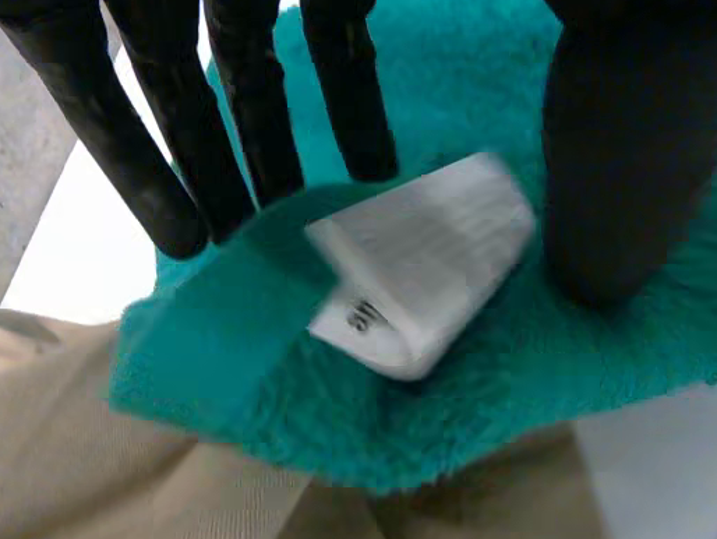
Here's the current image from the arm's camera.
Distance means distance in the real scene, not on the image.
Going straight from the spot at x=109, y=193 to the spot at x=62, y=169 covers 9.6 cm.
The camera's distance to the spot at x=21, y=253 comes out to 49.8 cm.
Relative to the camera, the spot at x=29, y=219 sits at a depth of 49.7 cm.
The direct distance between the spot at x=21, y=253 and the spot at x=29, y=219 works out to 3.3 cm.
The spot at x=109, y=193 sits 45.2 cm from the camera.
